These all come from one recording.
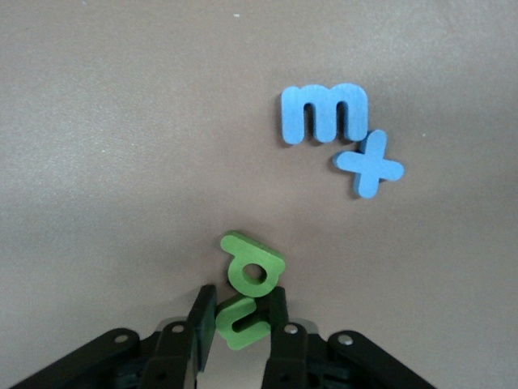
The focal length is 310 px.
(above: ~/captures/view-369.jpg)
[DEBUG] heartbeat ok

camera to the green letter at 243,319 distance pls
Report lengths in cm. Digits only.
15.8
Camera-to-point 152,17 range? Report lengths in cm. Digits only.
13.2
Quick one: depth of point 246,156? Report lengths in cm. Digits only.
14.4
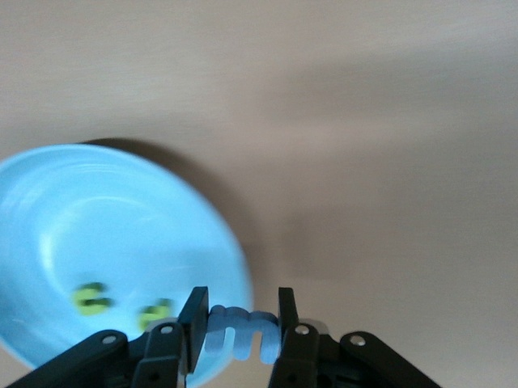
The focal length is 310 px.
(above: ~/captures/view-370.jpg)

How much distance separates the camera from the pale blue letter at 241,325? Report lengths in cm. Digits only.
15.0
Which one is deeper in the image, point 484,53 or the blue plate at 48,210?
blue plate at 48,210
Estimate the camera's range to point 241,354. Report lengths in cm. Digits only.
15.2
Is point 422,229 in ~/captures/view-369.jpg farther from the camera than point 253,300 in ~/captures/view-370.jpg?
no
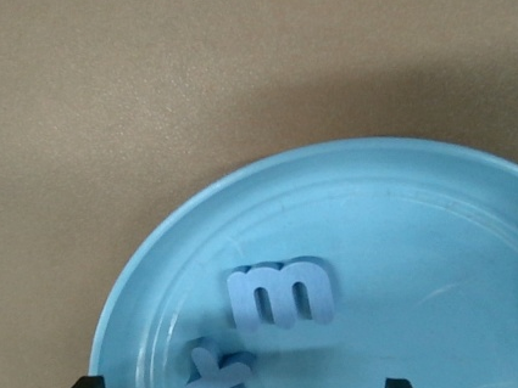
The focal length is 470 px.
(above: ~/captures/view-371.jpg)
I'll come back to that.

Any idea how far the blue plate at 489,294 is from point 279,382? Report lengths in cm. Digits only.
8.4
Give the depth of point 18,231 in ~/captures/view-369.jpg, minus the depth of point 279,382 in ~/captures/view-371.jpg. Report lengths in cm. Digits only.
-2.8
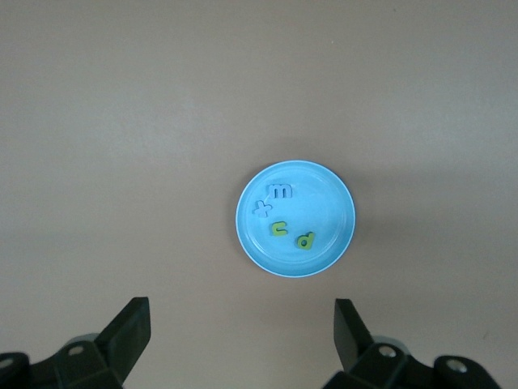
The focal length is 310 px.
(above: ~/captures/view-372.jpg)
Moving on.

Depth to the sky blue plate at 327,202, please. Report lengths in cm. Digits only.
54.1
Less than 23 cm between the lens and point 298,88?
no
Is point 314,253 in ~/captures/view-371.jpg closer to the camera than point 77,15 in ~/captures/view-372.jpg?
yes
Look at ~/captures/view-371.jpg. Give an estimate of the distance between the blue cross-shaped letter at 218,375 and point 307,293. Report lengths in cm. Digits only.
4.6
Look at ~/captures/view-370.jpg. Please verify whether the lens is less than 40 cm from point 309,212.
yes
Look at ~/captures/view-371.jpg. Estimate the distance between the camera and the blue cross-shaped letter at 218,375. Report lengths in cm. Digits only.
17.4
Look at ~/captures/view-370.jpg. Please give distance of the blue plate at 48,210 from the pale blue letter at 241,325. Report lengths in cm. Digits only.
16.3
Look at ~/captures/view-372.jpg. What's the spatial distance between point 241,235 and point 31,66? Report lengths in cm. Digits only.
44.1
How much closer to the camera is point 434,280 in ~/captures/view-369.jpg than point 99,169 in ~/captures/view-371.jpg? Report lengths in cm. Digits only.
2.4
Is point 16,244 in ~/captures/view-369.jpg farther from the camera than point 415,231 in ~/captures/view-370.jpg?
no
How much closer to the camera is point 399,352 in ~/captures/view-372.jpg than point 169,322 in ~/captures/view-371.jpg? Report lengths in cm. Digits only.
7.4
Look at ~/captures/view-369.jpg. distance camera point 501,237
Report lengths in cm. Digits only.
15.1
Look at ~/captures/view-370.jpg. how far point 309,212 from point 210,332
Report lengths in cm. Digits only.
10.0
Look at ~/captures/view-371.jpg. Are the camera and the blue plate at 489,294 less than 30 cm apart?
yes
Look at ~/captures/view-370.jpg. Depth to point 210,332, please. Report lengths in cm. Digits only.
15.0
